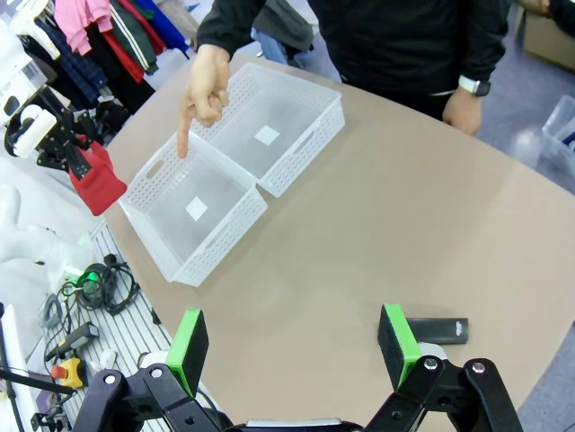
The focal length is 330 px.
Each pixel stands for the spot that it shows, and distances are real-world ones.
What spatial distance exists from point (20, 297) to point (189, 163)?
4.656ft

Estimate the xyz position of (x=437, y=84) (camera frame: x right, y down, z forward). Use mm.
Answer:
(313, -288, 598)

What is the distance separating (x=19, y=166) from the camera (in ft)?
4.588

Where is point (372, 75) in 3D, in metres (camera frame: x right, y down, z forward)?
(0.184, -0.319, 0.650)

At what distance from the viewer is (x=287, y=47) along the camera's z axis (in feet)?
6.624

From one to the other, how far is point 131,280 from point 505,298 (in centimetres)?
85.9

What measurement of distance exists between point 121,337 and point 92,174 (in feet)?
1.726

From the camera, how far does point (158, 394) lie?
8.3 centimetres

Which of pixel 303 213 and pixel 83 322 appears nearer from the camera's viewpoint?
pixel 303 213

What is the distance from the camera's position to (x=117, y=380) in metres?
0.084

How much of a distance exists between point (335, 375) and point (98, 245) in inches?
35.41

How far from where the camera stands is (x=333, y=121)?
553mm

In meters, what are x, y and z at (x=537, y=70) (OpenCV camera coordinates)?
(1.538, -0.928, 1.431)

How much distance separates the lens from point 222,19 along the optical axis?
47.0cm

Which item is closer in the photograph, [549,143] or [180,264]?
[180,264]

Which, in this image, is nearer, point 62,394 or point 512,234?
point 512,234

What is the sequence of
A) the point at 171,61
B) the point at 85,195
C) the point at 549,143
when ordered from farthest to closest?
the point at 171,61
the point at 549,143
the point at 85,195

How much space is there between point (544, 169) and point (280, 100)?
137.1 cm

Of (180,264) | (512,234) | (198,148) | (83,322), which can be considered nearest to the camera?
(512,234)

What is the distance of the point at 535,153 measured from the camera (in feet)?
4.179

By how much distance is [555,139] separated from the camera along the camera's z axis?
1.130 m

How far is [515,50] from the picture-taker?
61.39 inches

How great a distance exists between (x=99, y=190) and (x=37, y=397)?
909mm
